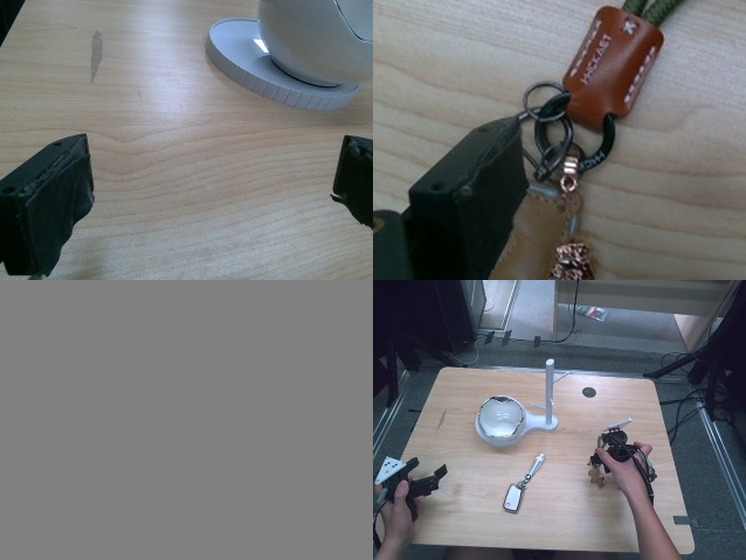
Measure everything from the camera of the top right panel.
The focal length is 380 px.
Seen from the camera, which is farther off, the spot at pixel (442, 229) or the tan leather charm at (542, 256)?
Of the spot at pixel (442, 229) and the tan leather charm at (542, 256), the more remote from the camera is the tan leather charm at (542, 256).

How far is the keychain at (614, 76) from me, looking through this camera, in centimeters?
Along the camera's viewing axis, the keychain at (614, 76) is 12.0 cm out.

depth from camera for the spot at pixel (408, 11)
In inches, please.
The spot at pixel (408, 11) sits 5.6 in from the camera.

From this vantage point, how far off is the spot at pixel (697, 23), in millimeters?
The distance from the camera to the spot at pixel (697, 23) is 126 mm.

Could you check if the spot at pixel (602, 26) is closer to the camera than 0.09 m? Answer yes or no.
no

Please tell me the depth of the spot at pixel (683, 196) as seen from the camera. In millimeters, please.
From where the picture was taken, the spot at pixel (683, 196) is about 128 mm away.

